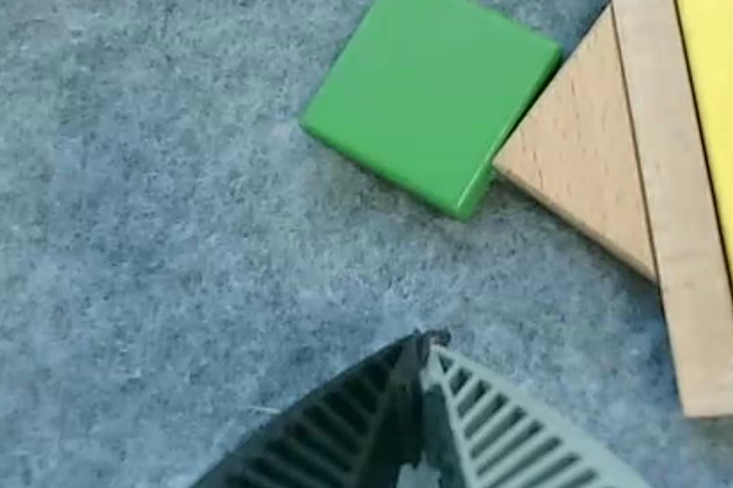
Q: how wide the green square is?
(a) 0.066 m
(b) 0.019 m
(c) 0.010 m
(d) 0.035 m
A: d
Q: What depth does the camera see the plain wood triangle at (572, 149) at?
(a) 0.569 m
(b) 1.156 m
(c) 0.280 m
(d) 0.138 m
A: d
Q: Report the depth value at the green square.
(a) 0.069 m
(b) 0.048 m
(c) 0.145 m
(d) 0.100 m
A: c
